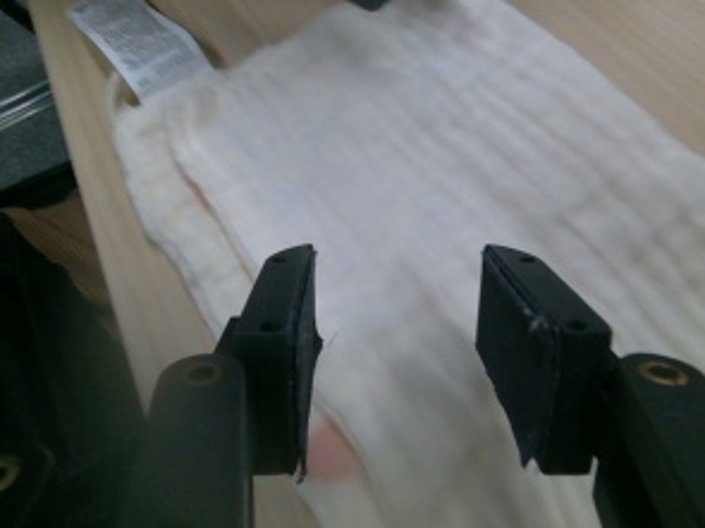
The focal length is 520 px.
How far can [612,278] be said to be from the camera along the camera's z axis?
0.139m

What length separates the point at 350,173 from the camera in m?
0.166

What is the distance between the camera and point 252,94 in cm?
18.8

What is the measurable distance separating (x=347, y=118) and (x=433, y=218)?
50mm

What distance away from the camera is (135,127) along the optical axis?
0.628 ft

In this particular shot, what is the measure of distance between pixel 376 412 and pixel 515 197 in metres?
0.074

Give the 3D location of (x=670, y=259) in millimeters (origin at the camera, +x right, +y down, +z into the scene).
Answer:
(85, -1, 139)

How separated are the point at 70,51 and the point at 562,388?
0.238m

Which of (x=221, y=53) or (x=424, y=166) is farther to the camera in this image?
(x=221, y=53)

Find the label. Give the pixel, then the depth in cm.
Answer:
(135, 32), 21.8 cm

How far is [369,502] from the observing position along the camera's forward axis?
4.81 inches

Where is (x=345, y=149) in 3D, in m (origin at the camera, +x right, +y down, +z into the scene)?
(-0.002, -0.038, 0.171)

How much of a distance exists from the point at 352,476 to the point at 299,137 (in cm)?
10.8

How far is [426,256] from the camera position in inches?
5.87

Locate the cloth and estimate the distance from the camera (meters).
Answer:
[445, 149], 0.165 meters

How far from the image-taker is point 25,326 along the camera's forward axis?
0.225m

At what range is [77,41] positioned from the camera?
222mm

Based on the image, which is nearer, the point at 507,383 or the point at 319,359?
the point at 507,383

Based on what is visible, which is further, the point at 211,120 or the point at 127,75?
the point at 127,75
